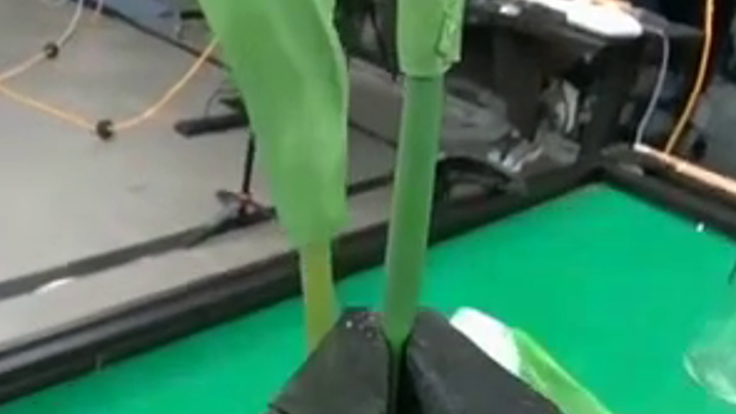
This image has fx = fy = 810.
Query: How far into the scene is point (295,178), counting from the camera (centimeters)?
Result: 11.9 cm from the camera.
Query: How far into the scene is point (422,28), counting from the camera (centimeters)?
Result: 9.6 cm from the camera.
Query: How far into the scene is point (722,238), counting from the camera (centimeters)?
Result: 68.7 cm from the camera.
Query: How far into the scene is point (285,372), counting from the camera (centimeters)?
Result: 40.3 cm from the camera.
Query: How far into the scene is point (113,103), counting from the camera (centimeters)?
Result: 296.0 cm from the camera.
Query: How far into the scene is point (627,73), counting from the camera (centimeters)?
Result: 208.0 cm from the camera.
